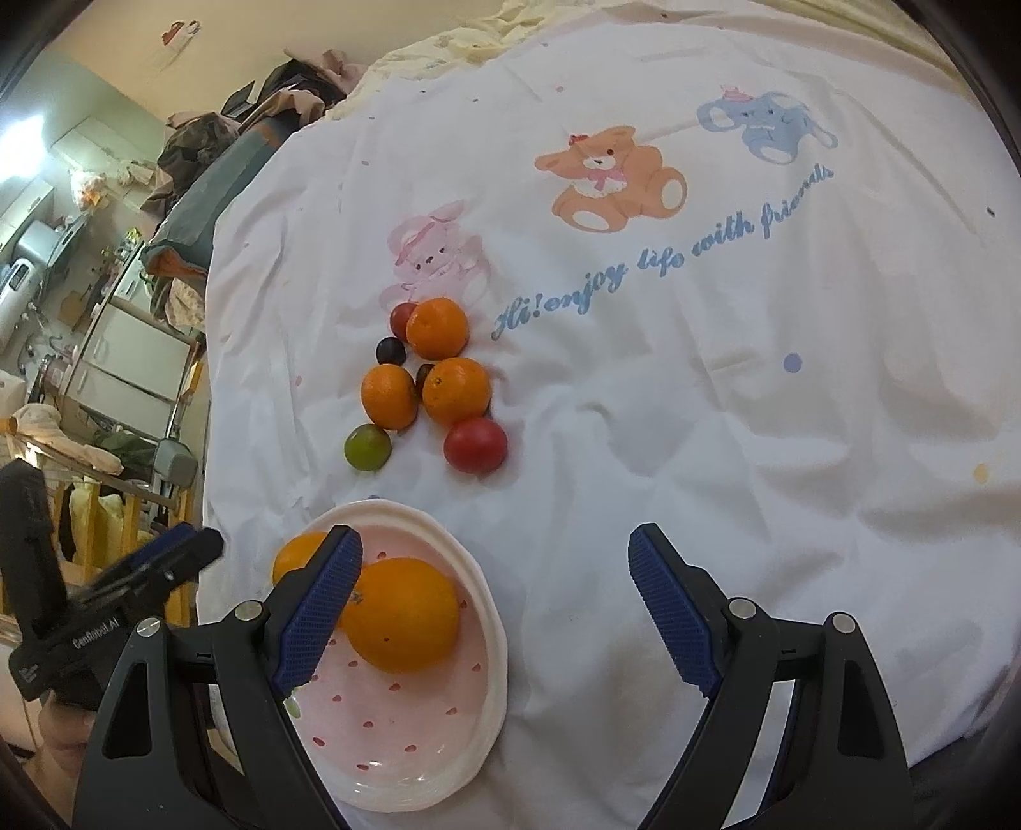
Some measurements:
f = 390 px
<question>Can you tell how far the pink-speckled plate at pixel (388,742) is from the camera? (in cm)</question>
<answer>Approx. 17.4 centimetres</answer>
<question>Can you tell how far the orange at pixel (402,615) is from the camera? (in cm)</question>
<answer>Approx. 16.6 centimetres</answer>
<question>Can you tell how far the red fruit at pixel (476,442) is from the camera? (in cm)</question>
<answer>Approx. 21.6 centimetres</answer>
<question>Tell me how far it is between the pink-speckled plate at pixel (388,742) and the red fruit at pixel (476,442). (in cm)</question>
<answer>Approx. 19.5 centimetres</answer>
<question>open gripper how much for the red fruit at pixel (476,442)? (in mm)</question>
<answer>Approx. 38 millimetres</answer>
